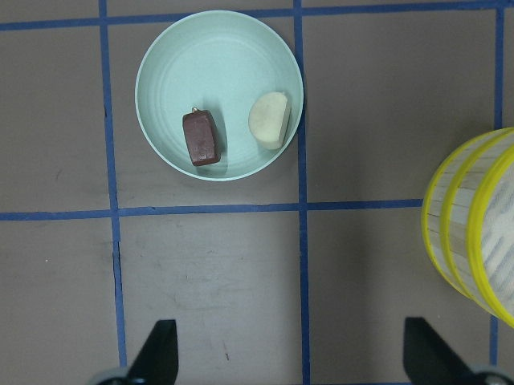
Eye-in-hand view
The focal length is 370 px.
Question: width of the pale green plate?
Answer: 7.9 inches.

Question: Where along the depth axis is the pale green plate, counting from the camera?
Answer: 18.1 inches.

